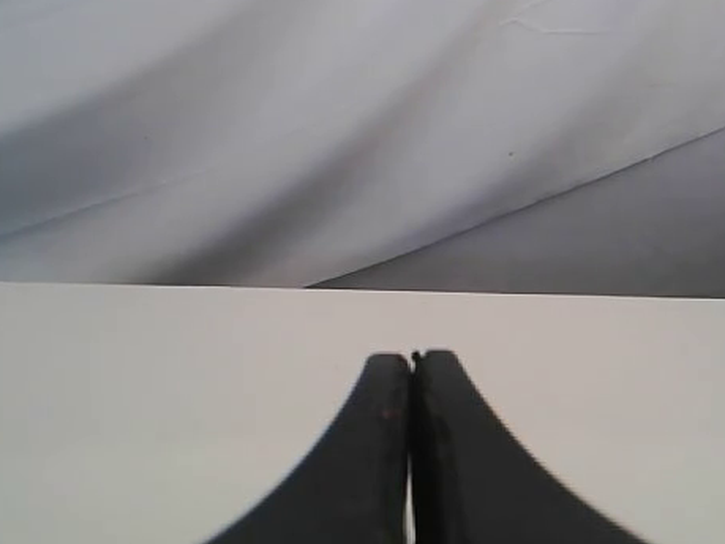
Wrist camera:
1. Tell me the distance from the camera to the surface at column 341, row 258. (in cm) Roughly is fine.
99
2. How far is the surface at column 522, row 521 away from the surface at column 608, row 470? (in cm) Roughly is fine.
44
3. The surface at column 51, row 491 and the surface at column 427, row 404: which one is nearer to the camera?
surface at column 427, row 404
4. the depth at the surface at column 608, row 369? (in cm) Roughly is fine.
59
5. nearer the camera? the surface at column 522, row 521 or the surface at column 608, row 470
surface at column 522, row 521
